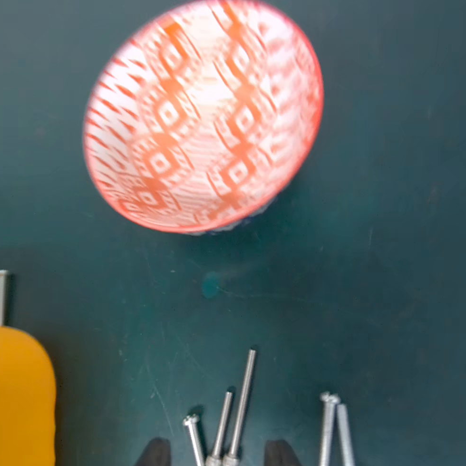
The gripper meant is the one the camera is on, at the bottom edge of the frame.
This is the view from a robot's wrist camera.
Input: For alignment with the thin screw at x=192, y=419, what lateral step should the arm take?
Output: 0.9 centimetres to the left.
Input: For alignment with the orange-patterned bowl at x=202, y=122, what lateral step should the arm take?
Output: 0.5 centimetres to the left.
Input: would 2.7 centimetres of forward travel leave the gripper short of the thin screw at x=192, y=419
Yes or no?
Output: Yes.
Input: After going 6.6 centimetres forward, am I still short of the orange-patterned bowl at x=202, y=122? Yes or no?
Output: Yes.
Input: As viewed from the wrist camera, by how much is the orange-patterned bowl at x=202, y=122 above or below the gripper's line?
Output: 8.0 centimetres up.
